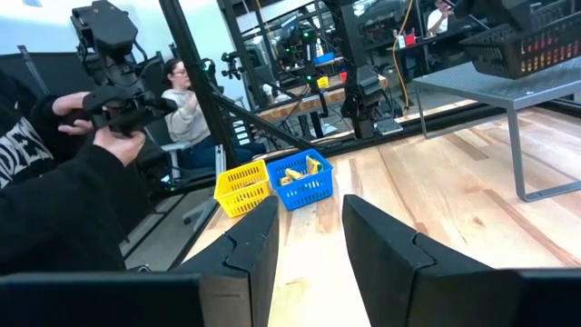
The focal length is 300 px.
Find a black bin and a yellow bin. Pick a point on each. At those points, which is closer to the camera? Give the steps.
Black bin: at (509, 54), depth: about 36.1 cm
Yellow bin: at (242, 190), depth: about 56.6 cm
Compare the depths: 36.1 < 56.6
Answer: black bin
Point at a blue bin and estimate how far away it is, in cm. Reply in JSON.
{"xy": [310, 190], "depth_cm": 54.0}
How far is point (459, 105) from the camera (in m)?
0.73
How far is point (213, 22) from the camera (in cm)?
245.2
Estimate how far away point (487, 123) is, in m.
0.64
